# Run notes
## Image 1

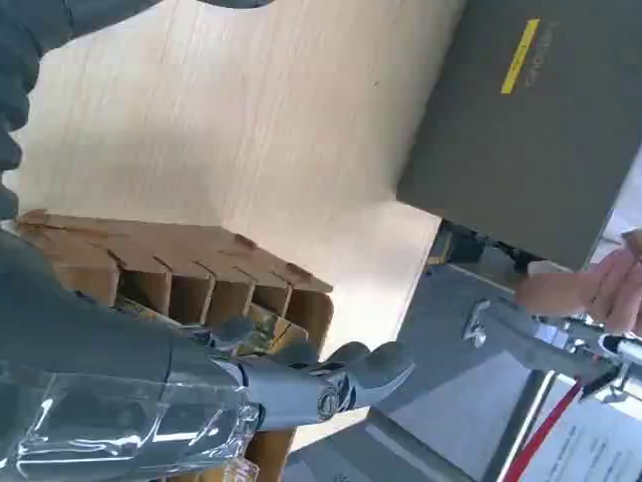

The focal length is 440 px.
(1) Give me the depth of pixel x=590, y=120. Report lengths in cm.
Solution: about 37.3 cm
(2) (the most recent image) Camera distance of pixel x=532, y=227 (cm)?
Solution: about 39.9 cm
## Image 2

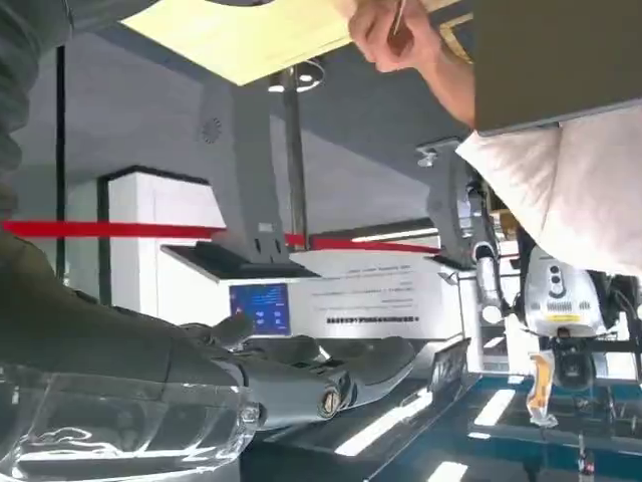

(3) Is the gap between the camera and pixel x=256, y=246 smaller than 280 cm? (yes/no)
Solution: yes
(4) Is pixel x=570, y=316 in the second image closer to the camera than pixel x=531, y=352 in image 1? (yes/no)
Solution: yes
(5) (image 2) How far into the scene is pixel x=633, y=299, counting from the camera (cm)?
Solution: about 167.2 cm
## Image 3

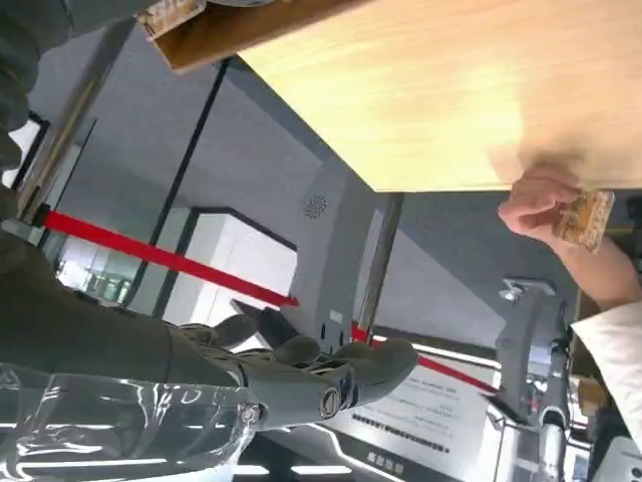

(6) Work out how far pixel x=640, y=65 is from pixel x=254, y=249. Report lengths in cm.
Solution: about 310.3 cm
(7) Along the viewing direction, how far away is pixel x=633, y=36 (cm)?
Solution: about 29.8 cm
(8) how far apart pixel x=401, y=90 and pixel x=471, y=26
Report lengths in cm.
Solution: about 9.7 cm
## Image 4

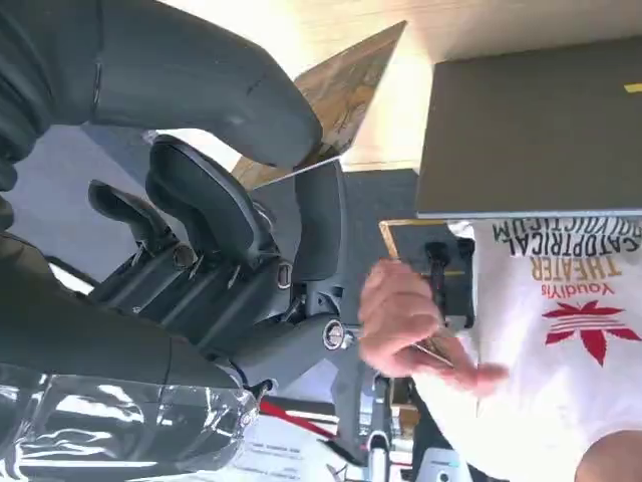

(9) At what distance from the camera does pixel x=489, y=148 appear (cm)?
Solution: about 31.2 cm
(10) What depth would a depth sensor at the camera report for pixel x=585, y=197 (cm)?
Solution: about 25.5 cm
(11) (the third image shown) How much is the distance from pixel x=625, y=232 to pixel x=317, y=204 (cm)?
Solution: about 164.0 cm
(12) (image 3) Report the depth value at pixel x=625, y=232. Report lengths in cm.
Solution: about 215.3 cm
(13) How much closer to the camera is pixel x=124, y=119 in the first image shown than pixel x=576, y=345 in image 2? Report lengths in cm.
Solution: 147.2 cm
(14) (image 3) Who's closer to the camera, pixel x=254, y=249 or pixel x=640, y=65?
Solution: pixel x=640, y=65
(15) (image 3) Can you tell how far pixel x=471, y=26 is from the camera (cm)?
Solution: about 31.9 cm
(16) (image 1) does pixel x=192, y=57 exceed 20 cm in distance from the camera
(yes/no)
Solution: yes
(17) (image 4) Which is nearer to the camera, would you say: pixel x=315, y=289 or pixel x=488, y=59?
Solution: pixel x=315, y=289
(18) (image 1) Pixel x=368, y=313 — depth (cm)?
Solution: about 62.2 cm
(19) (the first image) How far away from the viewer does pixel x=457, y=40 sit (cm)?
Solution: about 51.6 cm
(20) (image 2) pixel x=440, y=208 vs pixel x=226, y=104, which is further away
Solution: pixel x=440, y=208
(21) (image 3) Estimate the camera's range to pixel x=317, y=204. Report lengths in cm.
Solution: about 151.4 cm
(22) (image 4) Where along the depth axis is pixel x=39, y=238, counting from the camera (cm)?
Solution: about 258.0 cm
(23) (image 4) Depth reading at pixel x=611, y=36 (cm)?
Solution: about 40.3 cm
